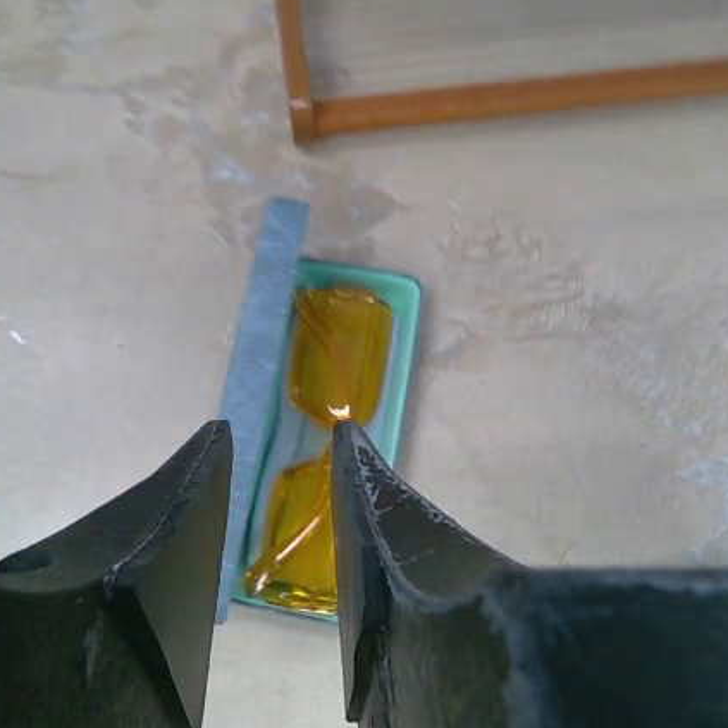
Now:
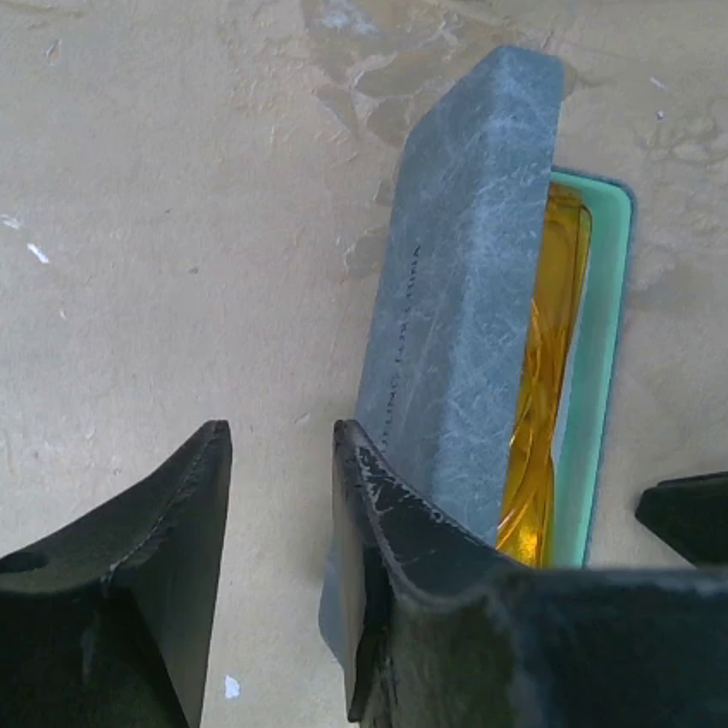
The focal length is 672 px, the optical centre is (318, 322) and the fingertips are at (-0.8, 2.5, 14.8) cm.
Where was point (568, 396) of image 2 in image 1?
[378, 434]
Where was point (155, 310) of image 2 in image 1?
[92, 374]
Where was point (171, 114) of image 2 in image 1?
[109, 242]
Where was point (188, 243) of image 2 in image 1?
[117, 327]
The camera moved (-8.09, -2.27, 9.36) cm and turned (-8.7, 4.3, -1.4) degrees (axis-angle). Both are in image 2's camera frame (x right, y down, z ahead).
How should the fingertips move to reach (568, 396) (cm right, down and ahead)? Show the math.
Match in image 1: (378, 434)
Lens distortion: small
With the camera's turn undone = (378, 434) rotated by (8.7, -4.3, 1.4) degrees = (325, 331)
Shift in x = 325 - 568 = -243 px
Pixels from centre = 325 - 318 = 7 px
Depth = (focal length * move right - pixels from centre * move ahead) / shift = (672 * (-8.09) - 7 * 9.36) / (-243) = (-5436.48 - 65.52) / (-243) = -5502 / (-243) = 22.6 cm
Right of the camera = (x - centre x) * depth / focal length = (568 - 318) * 22.6 / 672 = 8.4 cm
Down from the camera = (y - centre y) * depth / focal length = (396 - 322) * 22.6 / 672 = 2.5 cm
From the fingertips = (right, down, depth) - fingertips = (8.4, 2.5, 22.6) - (-0.8, 2.5, 14.8) = (9.2, 0.0, 7.8) cm
Would closing now pinch that exact spot? no
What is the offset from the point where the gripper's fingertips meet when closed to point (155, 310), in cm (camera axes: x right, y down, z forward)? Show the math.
Match in image 1: (92, 374)
Lens distortion: small
With the camera's turn undone = (92, 374) rotated by (8.7, -4.3, 1.4) degrees = (34, 265)
Shift in x = 34 - 155 = -121 px
Pixels from centre = 34 - 318 = -284 px
Depth = (focal length * move right - pixels from centre * move ahead) / shift = (672 * (-8.09) - (-284) * 9.36) / (-121) = (-5436.48 - (-2658.24)) / (-121) = -2778.24 / (-121) = 23.0 cm
Right of the camera = (x - centre x) * depth / focal length = (155 - 318) * 23.0 / 672 = -5.6 cm
Down from the camera = (y - centre y) * depth / focal length = (310 - 322) * 23.0 / 672 = -0.4 cm
From the fingertips = (right, down, depth) - fingertips = (-5.6, -0.4, 23.0) - (-0.8, 2.5, 14.8) = (-4.8, -2.9, 8.2) cm
Would closing now pinch that exact spot? no
